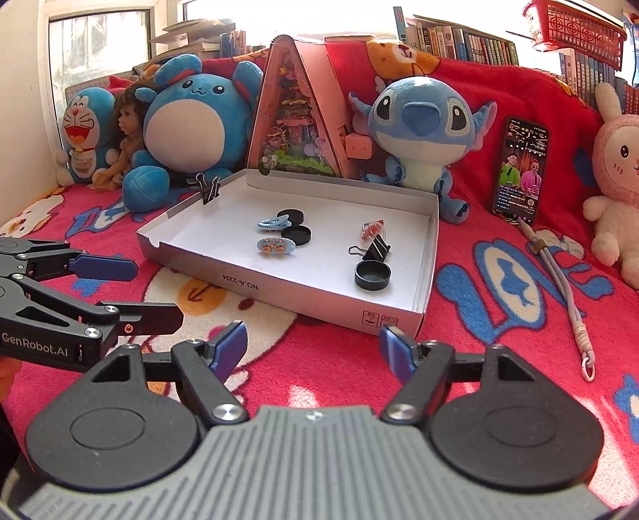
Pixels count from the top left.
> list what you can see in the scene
A shallow white box holding black caps, hair clips and a binder clip, plus plush toys, a doll, a pink toy house, a phone, a cord strap, books, a red basket and a red patterned blanket.
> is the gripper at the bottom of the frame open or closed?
Open, jaws apart
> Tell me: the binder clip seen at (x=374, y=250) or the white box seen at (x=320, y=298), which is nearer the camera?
The white box
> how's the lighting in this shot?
Bright daylight from the windows behind, with the top of the frame blown out but the rest clear.
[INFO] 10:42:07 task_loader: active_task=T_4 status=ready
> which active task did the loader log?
The loader logged T_4 as the active task.
